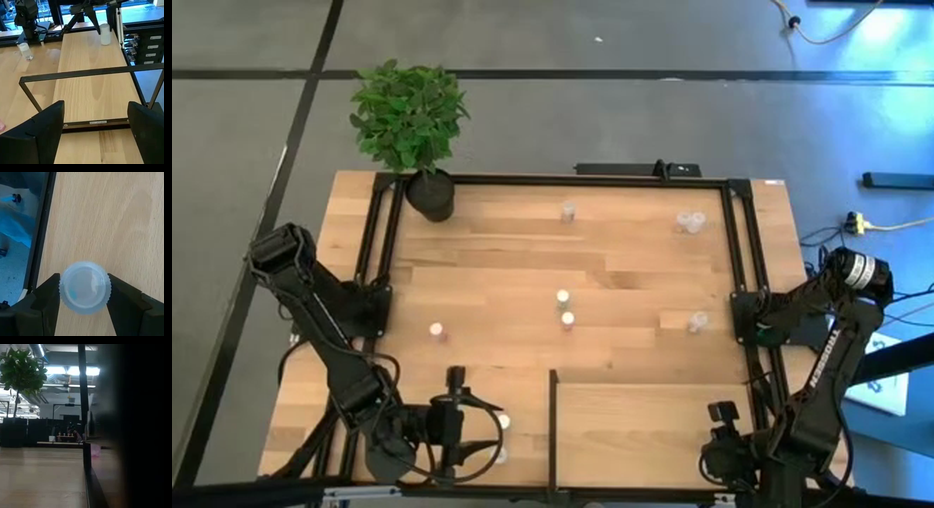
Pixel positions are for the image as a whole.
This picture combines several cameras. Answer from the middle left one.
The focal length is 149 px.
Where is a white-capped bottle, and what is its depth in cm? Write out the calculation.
Pixel: (84, 287)
Edge pixels: (85, 261), (85, 314)
Apparent size = 314 - 261 = 53 px
Physical size ≈ 3.1 cm
Distance = focal length · physical size / apparent size = 149 · 3.1 / 53 = 8.7 cm
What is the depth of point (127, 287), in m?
0.081
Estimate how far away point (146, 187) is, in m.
0.149
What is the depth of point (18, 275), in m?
1.038
